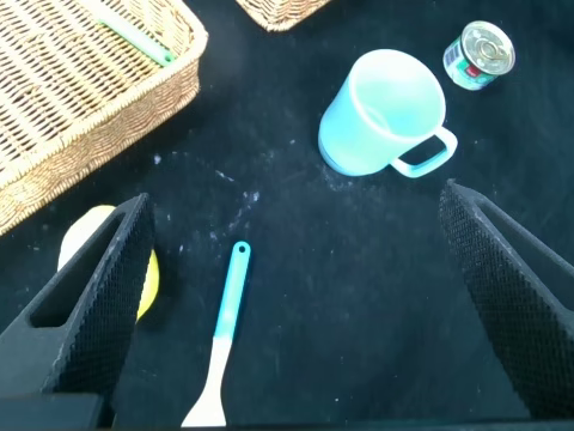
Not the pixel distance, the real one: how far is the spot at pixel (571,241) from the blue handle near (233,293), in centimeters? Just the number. 37.1
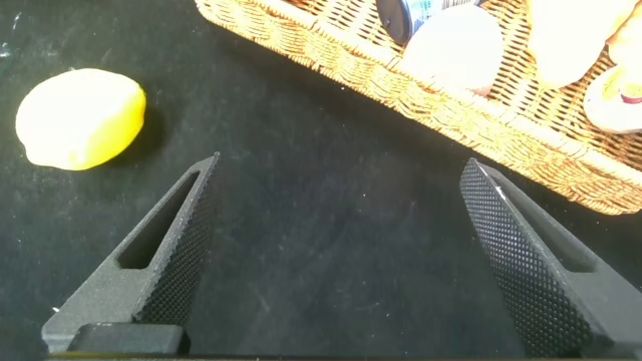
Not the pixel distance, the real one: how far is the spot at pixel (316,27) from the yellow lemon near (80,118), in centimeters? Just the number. 17.4
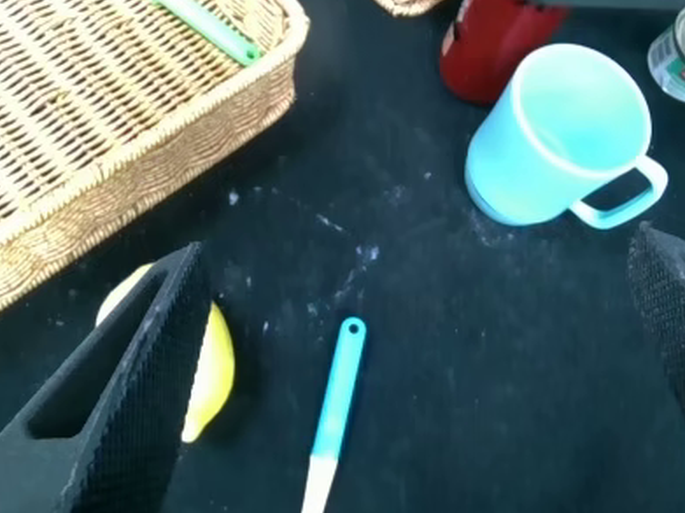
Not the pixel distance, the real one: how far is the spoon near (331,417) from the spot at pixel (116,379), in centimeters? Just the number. 23.0
